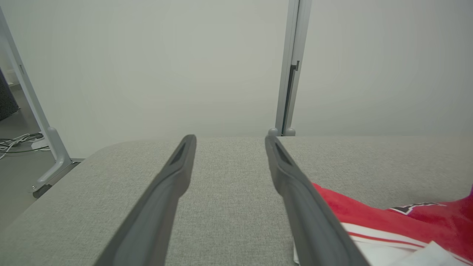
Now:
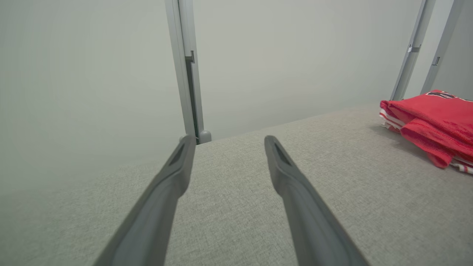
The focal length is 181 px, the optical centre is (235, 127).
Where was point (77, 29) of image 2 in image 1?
[222, 39]
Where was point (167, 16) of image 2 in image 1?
[286, 33]
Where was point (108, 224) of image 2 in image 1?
[248, 164]
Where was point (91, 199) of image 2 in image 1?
[233, 150]
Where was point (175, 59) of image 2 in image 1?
[282, 66]
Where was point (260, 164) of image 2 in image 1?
[350, 157]
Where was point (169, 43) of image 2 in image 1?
[281, 54]
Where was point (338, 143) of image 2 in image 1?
[425, 160]
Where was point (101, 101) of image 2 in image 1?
[224, 91]
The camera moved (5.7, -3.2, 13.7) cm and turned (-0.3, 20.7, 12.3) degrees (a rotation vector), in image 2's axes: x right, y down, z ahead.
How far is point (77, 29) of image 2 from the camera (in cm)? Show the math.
In image 1: (222, 39)
Lens distortion: too large to triangulate
Depth ~ 40.5 cm
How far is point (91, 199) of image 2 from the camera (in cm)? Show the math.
In image 1: (233, 150)
Lens distortion: too large to triangulate
Depth ~ 22.6 cm
